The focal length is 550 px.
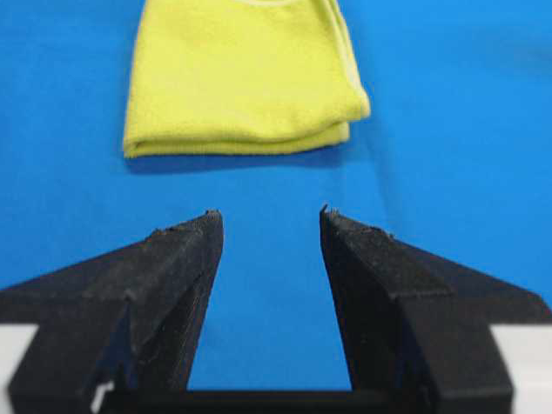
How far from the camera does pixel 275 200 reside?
1.126ft

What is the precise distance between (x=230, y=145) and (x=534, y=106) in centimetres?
21.7

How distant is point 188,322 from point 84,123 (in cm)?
27.5

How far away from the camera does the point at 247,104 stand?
1.196 feet

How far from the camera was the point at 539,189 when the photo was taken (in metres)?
0.353

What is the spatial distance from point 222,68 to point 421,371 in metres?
0.328

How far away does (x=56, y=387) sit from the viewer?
0.073m

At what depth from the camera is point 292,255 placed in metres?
0.322

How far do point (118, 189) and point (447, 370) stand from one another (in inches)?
11.63

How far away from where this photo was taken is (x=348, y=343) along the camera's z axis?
13.3 centimetres

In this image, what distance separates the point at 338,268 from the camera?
0.142 m

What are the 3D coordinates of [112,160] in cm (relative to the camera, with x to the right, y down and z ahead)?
(-10.6, -3.0, 35.6)

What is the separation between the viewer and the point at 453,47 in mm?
419

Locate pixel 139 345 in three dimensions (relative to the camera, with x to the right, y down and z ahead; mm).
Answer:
(-23, 23, 92)

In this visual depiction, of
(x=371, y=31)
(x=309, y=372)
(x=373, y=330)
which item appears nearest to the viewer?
(x=373, y=330)

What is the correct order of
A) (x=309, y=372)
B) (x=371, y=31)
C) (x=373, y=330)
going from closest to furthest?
(x=373, y=330)
(x=309, y=372)
(x=371, y=31)

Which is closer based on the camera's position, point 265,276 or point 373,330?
point 373,330

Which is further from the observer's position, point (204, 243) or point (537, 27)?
point (537, 27)

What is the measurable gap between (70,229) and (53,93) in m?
0.117

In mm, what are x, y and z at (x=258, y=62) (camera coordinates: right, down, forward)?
(-12, -101, 387)

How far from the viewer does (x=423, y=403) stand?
0.082 metres

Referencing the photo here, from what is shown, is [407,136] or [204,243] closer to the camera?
[204,243]

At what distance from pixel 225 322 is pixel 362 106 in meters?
0.161
